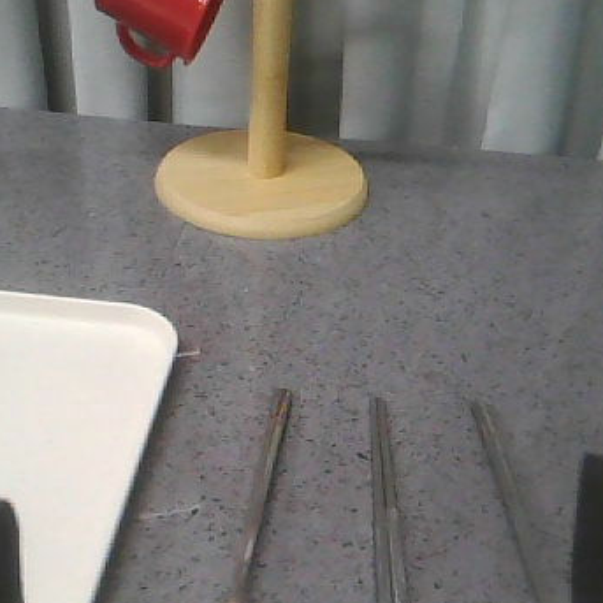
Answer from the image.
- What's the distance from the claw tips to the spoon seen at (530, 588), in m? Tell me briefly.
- Approximately 0.257 metres.
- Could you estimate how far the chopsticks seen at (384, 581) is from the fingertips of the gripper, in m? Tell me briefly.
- It measures 0.237 metres.
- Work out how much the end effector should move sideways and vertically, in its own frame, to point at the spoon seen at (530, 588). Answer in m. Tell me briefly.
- Shift 0.092 metres right and 0.151 metres down.
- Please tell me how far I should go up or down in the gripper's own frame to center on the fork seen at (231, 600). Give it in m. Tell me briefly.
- Moving 0.148 metres down aligns it.
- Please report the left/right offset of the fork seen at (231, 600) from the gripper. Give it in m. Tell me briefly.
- 0.025 metres left, roughly.
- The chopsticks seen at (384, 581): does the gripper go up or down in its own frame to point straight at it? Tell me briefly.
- Move the gripper down.
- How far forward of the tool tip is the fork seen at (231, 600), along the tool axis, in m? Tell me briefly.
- 0.174 metres more.
